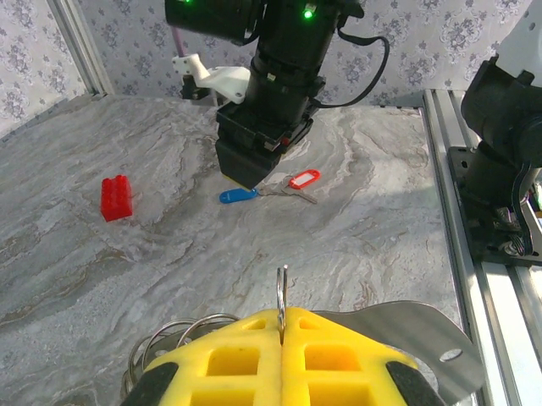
How much left-right adjustment before the fingers are lined up with the red block seen at <115, 189>? I need it in cm.
left: 20.6

would 60 centimetres of forward travel leave the gripper short of the red block seen at <115, 189>
True or false?
false

